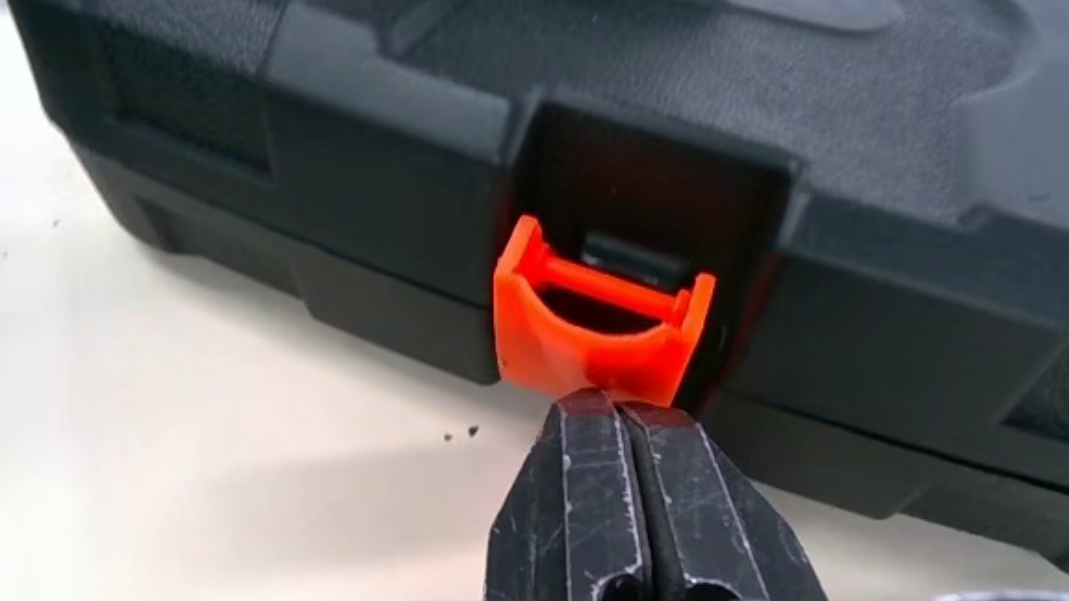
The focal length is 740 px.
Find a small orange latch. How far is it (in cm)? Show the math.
Location: (553, 355)
Endpoints: (494, 290), (690, 354)
Size in the image = √((690 − 494)² + (354 − 290)²) = 206 px
Actual size ≈ 2.6 cm
Distance from the camera = focal length × actual size / size in the image = 740 × 2.6 / 206 = 9.3 cm
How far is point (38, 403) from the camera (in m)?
0.13
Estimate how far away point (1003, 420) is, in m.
0.10
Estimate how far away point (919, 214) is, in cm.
8.6
